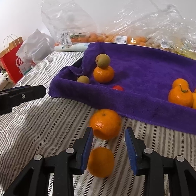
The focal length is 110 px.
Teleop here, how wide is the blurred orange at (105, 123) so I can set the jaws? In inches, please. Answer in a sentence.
My estimate is 1.6 in.
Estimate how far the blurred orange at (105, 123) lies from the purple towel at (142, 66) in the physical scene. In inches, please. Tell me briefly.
roughly 7.6 in
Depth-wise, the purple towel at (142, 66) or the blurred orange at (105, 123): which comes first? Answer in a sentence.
The nearer one is the blurred orange.
